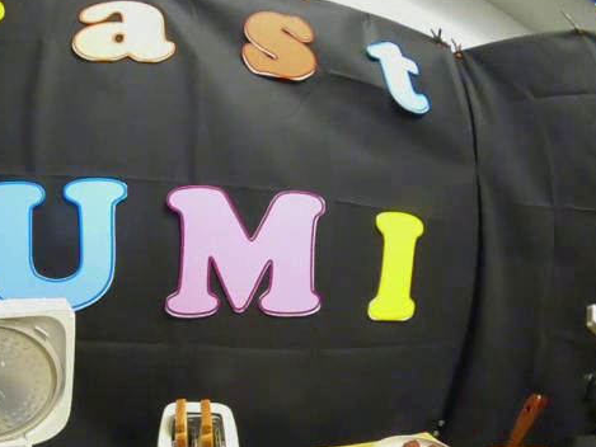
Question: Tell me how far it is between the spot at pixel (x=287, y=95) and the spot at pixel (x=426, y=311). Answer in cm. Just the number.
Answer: 67.9

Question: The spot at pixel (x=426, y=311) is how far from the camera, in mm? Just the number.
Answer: 1036

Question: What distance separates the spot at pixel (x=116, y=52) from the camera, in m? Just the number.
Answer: 0.790

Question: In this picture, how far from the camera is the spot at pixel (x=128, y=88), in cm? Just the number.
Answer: 79.4

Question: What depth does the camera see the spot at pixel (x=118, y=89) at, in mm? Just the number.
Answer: 785

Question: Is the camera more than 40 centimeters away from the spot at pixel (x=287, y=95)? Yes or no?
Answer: yes

